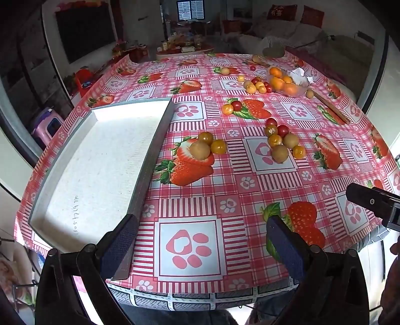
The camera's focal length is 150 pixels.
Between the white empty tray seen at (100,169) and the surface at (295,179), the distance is 30cm.
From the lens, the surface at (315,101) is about 32cm away.
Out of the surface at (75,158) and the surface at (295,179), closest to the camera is the surface at (295,179).
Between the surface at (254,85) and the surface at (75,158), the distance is 45cm.
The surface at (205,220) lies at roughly 17cm from the camera.
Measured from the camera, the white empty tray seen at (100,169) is 21cm away.
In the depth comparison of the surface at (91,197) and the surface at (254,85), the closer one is the surface at (91,197).
